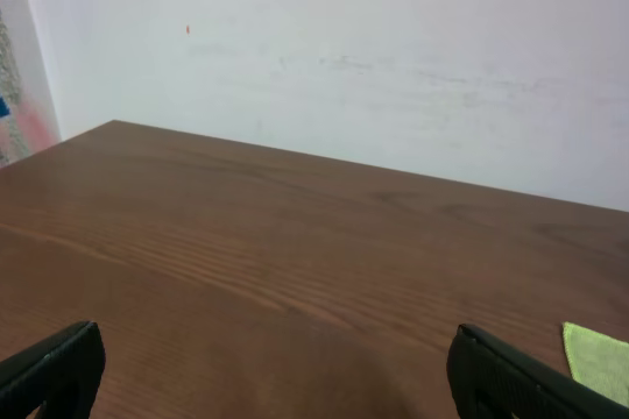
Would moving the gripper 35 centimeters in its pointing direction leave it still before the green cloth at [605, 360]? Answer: no
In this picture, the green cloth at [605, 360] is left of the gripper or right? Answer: It's right for the green cloth at [605, 360].
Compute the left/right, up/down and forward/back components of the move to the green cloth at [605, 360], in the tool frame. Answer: Go 26.8 centimeters right, 17.0 centimeters down and 14.8 centimeters forward.
